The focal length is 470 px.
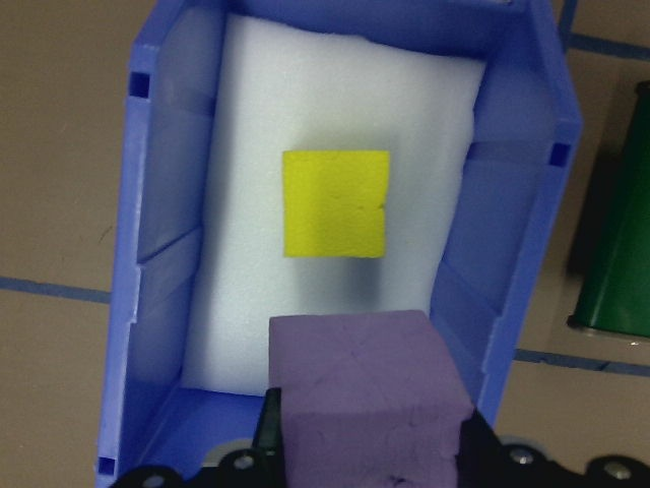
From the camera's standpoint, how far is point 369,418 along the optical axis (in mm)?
131

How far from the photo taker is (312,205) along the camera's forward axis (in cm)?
25.6

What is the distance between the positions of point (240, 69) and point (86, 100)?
0.393 feet

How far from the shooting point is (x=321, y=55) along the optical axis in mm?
300

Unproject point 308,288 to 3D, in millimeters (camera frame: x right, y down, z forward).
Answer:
(-15, 31, 330)

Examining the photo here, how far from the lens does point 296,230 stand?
0.259 metres

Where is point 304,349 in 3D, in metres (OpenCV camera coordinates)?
(-0.009, 0.036, 0.162)

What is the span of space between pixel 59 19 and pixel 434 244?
30.0 centimetres

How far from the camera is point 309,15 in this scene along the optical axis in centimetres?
28.8

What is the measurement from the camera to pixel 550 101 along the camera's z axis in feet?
0.713

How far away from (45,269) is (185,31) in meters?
0.232

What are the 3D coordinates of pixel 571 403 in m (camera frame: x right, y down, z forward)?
(0.201, 0.131, 0.389)

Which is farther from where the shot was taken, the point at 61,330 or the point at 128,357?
the point at 61,330

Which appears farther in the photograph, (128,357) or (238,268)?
(238,268)

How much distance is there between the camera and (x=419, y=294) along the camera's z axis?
1.090 ft

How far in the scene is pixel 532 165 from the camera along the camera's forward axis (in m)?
0.226

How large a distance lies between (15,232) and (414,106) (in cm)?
30.6

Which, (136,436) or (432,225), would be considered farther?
(432,225)

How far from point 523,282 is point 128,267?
18.8 centimetres

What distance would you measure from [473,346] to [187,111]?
0.200 meters

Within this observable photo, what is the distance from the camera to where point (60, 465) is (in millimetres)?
395

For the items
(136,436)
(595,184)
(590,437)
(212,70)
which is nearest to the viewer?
(136,436)

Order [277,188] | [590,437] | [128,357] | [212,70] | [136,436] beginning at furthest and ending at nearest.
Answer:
[590,437] → [277,188] → [212,70] → [136,436] → [128,357]
